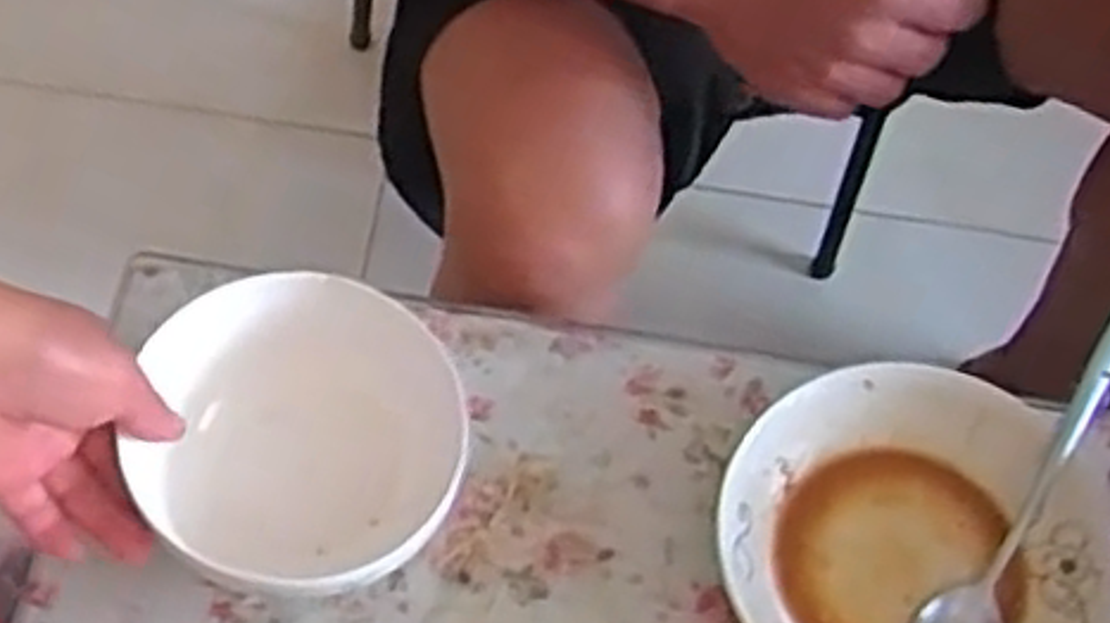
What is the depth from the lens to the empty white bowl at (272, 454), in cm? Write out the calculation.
Edge pixels: (116, 443), (469, 443)
Actual size across the view ≈ 15.4 cm
Size in pixels = 469 - 116 = 353 px
Focal length ≈ 1380 px
Distance from the camera = focal length * actual size / size in pixels = 1380 * 15.4 / 353 = 60.2 cm
